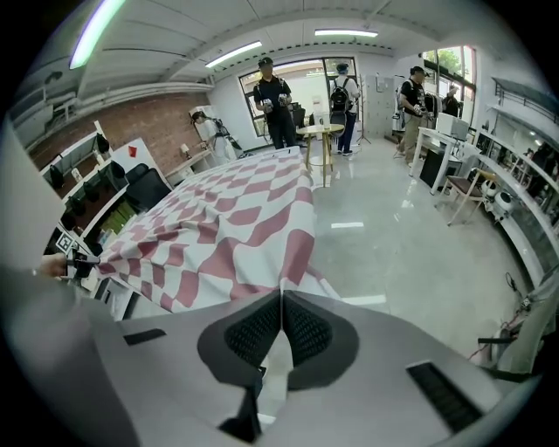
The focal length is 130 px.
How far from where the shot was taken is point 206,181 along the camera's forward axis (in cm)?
66.4

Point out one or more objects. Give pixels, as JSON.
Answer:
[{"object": "tablecloth", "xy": [218, 228]}]

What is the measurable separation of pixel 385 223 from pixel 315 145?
3663mm

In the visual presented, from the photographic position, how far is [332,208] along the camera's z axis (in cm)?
167.8

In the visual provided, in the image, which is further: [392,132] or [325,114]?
[392,132]

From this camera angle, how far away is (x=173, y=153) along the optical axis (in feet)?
8.787

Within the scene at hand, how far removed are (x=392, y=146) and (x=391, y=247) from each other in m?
3.822

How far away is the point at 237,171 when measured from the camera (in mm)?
628

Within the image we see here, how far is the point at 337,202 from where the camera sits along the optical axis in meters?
1.740

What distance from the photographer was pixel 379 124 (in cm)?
334.2

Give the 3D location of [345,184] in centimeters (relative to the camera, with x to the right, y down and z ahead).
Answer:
(103.0, -68.4, 198.3)

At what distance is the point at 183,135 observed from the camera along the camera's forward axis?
291.7 cm

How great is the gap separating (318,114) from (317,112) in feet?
0.311

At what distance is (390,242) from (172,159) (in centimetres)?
466.3

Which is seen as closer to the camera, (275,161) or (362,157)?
(275,161)

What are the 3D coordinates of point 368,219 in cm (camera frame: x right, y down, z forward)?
(102.1, -8.7, 141.6)

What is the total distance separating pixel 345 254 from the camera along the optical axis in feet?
3.974
